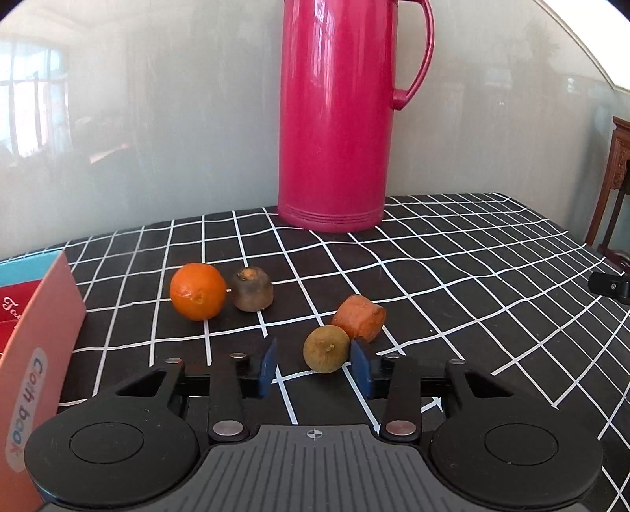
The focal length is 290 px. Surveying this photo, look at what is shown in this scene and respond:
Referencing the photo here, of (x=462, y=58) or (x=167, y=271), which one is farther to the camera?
(x=462, y=58)

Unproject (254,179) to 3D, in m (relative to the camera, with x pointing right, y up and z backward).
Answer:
(-0.084, 0.127, -0.384)

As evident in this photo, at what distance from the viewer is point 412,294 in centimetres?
23.2

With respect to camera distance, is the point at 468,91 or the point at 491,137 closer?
the point at 468,91

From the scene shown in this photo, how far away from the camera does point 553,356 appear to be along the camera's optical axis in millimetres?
166

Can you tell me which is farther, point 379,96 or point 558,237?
point 558,237

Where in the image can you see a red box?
[35, 354]

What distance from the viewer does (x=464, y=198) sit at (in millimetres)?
467

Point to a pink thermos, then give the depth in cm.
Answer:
[335,117], 26.5 cm

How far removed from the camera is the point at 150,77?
0.869 feet

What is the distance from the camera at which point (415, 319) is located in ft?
0.675

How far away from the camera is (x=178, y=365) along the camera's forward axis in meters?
0.087

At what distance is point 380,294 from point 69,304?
0.244 meters

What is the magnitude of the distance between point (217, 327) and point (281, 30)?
0.364m

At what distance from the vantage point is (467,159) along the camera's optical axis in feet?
1.570

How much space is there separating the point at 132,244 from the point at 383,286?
27.1 centimetres

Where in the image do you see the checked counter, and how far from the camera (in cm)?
(452, 275), 25.6 cm

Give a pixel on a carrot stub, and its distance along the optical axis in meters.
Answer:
(359,317), 0.169 meters

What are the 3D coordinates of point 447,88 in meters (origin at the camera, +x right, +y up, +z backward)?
(0.225, 0.311, -0.391)

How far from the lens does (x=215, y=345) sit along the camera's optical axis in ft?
0.586

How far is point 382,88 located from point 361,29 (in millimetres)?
70

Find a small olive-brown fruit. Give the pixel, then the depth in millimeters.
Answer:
(326, 349), 155 millimeters
